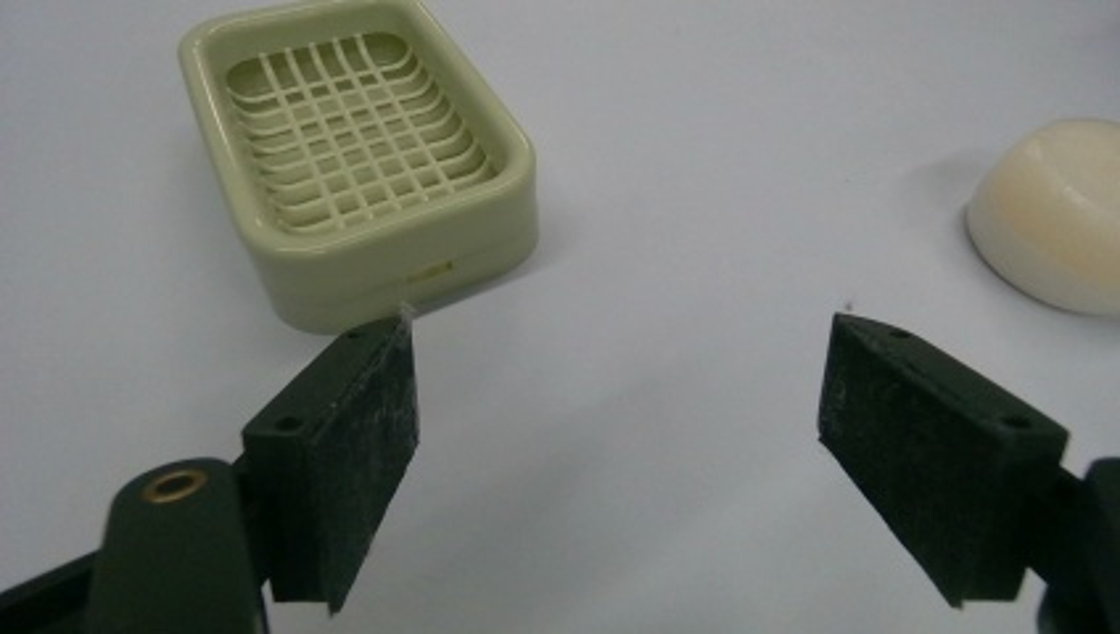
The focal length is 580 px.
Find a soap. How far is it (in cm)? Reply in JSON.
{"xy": [1052, 210], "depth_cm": 17.4}
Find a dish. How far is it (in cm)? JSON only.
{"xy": [357, 151], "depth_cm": 18.8}
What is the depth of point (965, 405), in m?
0.07
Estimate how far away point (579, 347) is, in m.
0.17
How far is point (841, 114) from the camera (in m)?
0.24
